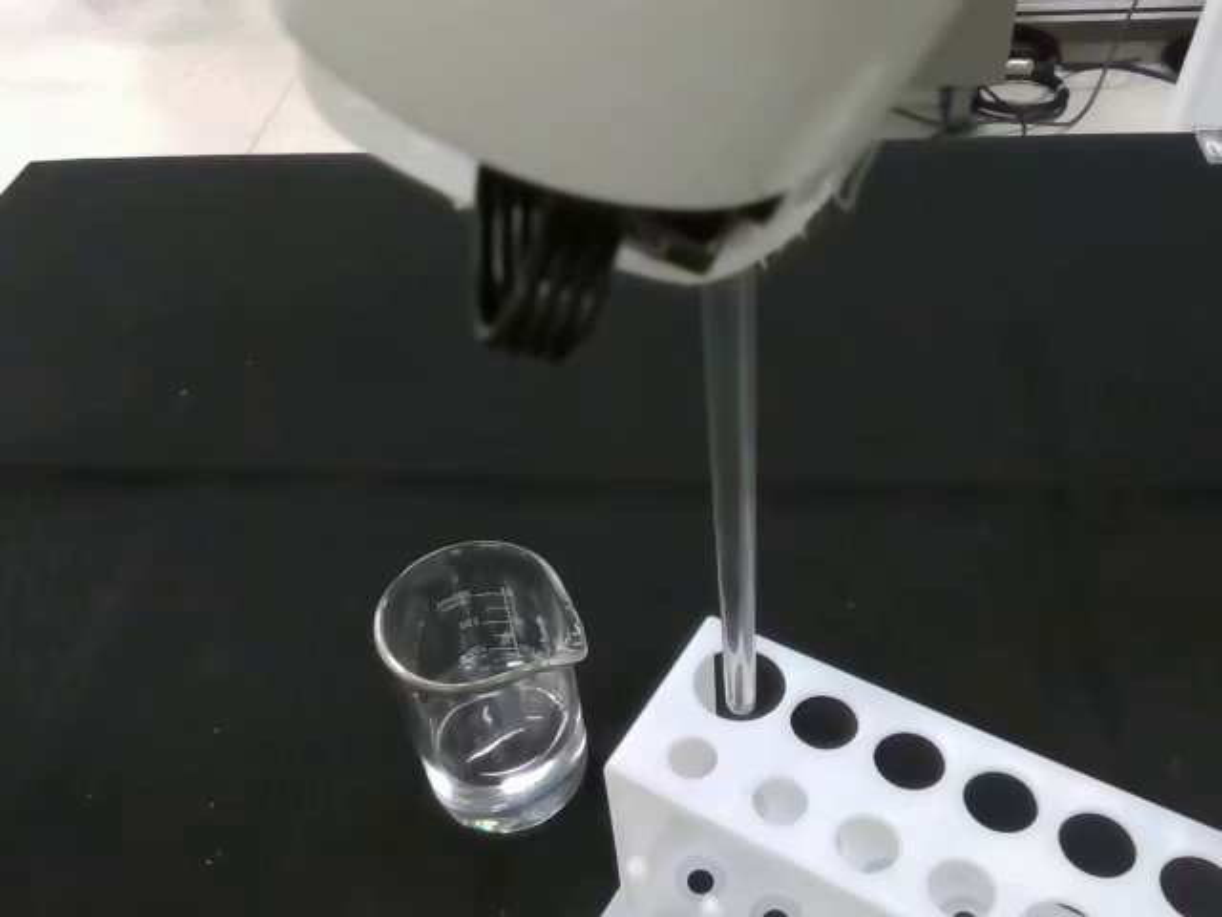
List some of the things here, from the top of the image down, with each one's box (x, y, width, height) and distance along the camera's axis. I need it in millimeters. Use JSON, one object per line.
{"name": "glass beaker", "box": [374, 541, 212, 292], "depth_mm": 465}
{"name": "white test tube rack", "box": [605, 619, 617, 298], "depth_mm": 354}

